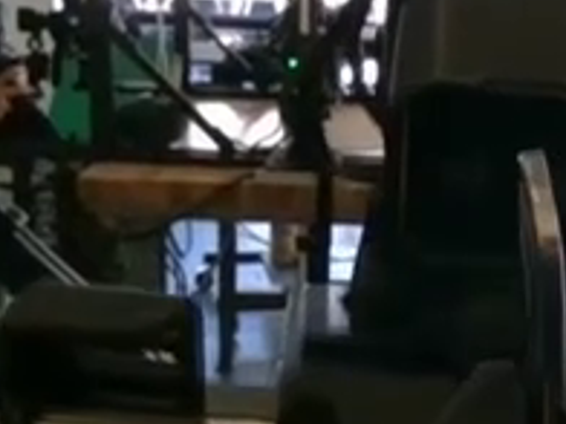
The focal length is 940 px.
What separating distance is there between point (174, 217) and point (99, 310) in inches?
56.60

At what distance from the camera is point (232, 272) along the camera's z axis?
2.965 meters

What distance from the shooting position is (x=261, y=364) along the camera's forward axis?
2650mm

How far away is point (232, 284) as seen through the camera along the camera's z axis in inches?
115.25

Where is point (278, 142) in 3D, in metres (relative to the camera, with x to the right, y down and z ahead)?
(0.000, -0.125, 1.760)

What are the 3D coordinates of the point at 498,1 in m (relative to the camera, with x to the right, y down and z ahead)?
(0.038, -0.037, 0.163)

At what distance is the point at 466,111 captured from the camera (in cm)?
15.8

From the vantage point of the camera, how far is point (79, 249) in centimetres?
173.1

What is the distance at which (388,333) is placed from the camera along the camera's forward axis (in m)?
0.175

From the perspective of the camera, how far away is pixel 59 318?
0.175 m

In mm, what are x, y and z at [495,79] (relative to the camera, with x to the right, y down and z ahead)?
(35, -22, 152)

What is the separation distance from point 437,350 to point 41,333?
0.230 feet

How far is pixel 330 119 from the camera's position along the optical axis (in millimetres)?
1754

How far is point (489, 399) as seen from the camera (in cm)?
9.1
